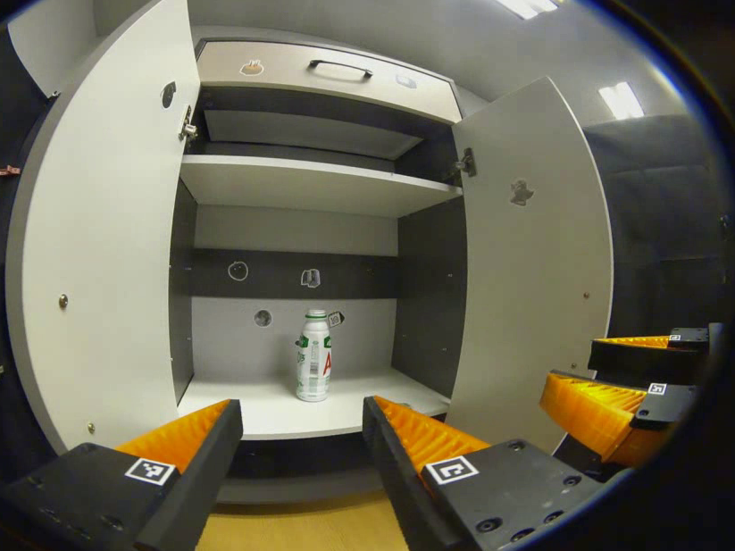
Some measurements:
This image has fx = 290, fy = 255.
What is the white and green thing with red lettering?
A bottle.

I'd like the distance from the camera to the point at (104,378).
12.9 centimeters.

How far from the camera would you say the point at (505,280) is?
41.3 centimeters.

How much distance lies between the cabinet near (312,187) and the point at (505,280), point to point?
37.4 centimeters.

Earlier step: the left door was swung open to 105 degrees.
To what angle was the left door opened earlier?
105 degrees.

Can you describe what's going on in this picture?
A gripper with black and orange fingers is facing a cabinet with white and dark grey panels and its doors wide open. A single white and green container stands on the lower shelf, and a few stickers decorate the cabinet. Dark curtain-like material hangs at the sides, and there are lights overhead.

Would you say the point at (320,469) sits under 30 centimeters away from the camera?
No.

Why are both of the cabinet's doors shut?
They aren't; both doors are open.

